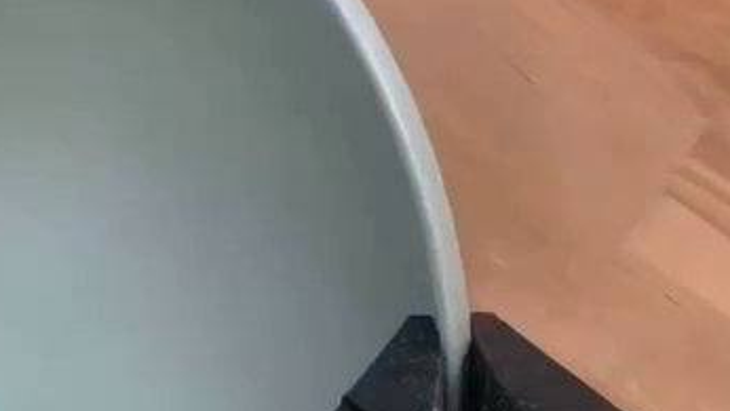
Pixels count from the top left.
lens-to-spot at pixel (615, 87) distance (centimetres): 17.5
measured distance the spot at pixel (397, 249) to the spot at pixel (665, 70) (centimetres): 10.2
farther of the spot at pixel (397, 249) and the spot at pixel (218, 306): spot at pixel (218, 306)
